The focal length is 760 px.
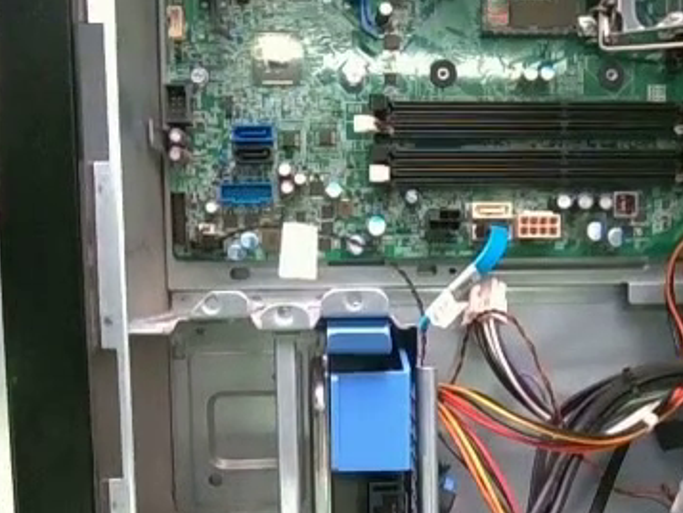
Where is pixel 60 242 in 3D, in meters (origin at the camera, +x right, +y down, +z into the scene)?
(-0.065, -0.003, 0.179)

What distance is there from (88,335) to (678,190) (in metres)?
0.267

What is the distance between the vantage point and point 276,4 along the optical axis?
338 mm

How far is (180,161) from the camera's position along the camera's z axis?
12.99 inches

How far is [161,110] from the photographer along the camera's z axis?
0.332m

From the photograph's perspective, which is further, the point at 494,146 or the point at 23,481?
the point at 494,146

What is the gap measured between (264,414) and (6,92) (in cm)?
20.5

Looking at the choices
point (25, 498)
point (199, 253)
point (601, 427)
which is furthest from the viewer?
point (199, 253)

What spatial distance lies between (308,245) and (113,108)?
0.109 meters

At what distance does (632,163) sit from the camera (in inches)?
13.10

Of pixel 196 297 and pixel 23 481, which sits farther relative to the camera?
pixel 196 297

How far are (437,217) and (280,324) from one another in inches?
5.70

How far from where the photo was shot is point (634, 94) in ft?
1.107

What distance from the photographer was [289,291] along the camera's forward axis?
33.9 centimetres

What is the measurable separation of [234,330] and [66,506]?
0.175 meters

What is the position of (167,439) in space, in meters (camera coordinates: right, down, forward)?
(-0.077, 0.081, 0.333)

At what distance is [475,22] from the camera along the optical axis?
1.112 ft

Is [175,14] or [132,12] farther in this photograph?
[175,14]

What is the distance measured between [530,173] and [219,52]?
0.144 m

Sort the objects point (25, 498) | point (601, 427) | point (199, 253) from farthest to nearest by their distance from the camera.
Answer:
point (199, 253) > point (601, 427) > point (25, 498)

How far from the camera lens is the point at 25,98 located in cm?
17.9

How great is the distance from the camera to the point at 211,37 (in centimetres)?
33.8

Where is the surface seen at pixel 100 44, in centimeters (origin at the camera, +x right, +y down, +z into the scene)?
(-5.6, -4.9, 18.6)
